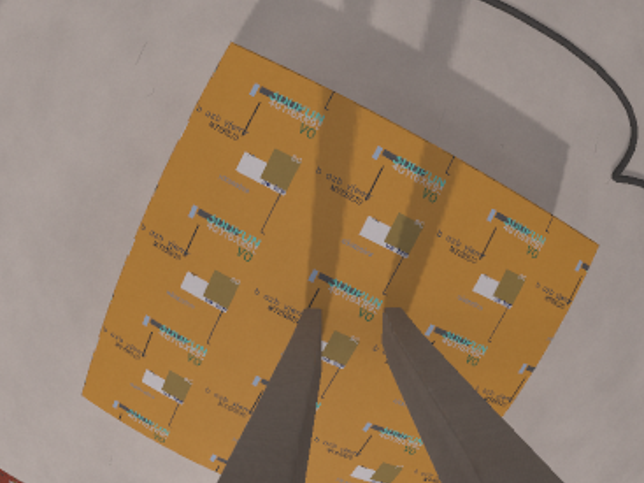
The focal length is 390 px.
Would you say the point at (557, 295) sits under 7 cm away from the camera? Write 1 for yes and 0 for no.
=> 0
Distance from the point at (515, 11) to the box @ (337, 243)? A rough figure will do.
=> Approximately 15 cm.
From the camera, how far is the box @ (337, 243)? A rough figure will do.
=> Approximately 14 cm.
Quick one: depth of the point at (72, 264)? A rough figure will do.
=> Approximately 19 cm.
